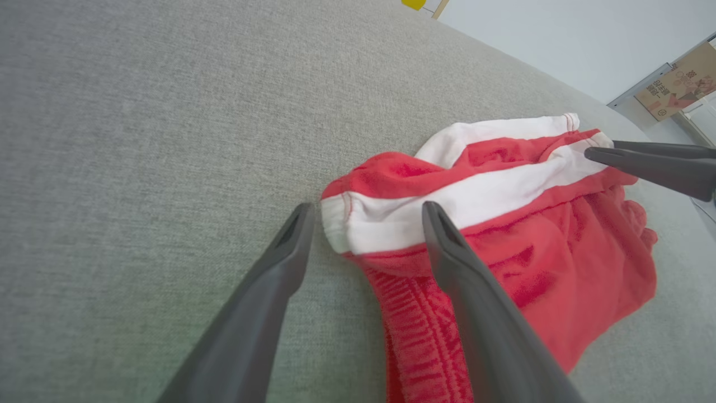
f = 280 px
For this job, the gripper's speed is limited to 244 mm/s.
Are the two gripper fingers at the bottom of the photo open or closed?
The two fingers at the bottom are open, with a gap between them.

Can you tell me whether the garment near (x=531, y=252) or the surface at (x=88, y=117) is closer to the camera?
Pretty sure it's the surface at (x=88, y=117).

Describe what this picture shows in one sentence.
A bunched-up red and white piece of clothing or cloth lies on a grey fabric-like surface, with dark gripper fingers reaching in from the bottom and the right.

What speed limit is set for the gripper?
The gripper's speed limit is 244 mm/s.

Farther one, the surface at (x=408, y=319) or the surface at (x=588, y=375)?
Looks like the surface at (x=588, y=375).

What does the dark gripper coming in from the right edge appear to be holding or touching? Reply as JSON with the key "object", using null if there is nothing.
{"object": "red and white cloth"}

